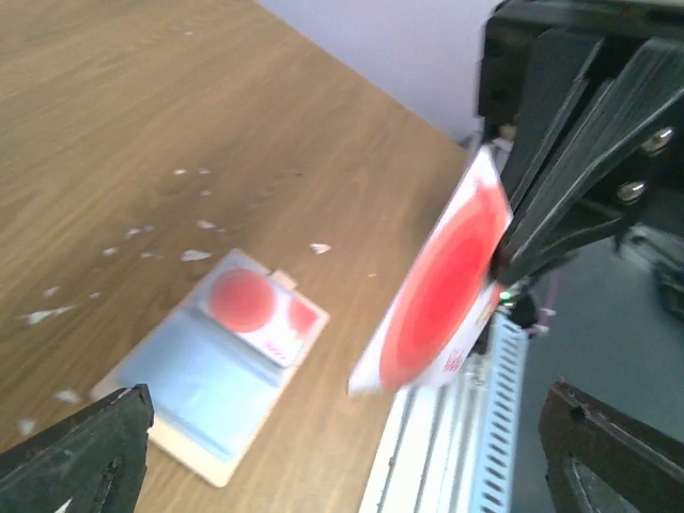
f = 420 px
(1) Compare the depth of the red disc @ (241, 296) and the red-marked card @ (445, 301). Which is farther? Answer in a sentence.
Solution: Given the red disc @ (241, 296) and the red-marked card @ (445, 301), the farther one from the lens is the red disc.
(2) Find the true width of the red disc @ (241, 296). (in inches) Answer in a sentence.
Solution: To grasp the red disc @ (241, 296), the gripper must open about 2.1 in.
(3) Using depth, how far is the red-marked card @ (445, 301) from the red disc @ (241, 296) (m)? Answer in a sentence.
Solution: The actual distance between the red-marked card @ (445, 301) and the red disc @ (241, 296) is close to 0.264 m.
